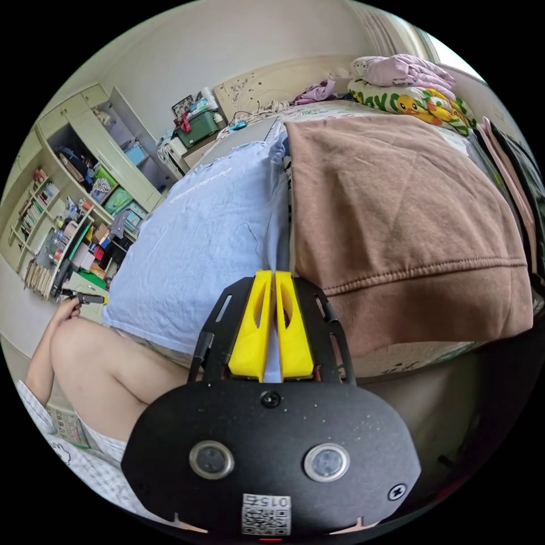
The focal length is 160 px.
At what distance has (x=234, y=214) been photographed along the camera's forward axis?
0.412 meters

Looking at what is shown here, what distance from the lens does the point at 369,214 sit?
16.7cm

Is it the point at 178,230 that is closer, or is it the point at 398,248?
the point at 398,248

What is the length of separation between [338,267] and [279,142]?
54.6 centimetres

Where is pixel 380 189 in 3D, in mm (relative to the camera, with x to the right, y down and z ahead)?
(145, -116, 168)

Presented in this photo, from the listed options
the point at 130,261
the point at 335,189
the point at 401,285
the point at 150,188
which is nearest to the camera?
the point at 401,285

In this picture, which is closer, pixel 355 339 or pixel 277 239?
pixel 355 339

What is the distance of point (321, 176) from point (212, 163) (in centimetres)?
97.8

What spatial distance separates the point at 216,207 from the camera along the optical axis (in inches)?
18.58

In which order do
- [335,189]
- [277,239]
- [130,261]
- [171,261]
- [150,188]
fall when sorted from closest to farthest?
[335,189] → [277,239] → [171,261] → [130,261] → [150,188]

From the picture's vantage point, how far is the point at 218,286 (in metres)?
0.302

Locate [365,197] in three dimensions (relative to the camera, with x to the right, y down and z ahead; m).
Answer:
(0.123, -0.104, 0.176)

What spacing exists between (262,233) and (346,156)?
230mm

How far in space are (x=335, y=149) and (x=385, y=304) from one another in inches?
12.12

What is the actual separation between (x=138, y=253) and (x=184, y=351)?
0.561 metres

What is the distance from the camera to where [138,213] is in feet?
8.868

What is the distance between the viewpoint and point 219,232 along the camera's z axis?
393 millimetres

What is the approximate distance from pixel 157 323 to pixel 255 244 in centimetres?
33.4

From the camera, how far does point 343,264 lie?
0.169 m

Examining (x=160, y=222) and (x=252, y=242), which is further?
(x=160, y=222)

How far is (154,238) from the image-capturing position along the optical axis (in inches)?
22.92

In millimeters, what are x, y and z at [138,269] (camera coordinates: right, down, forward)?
(-523, -24, 493)

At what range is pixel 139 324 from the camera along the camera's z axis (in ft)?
1.261
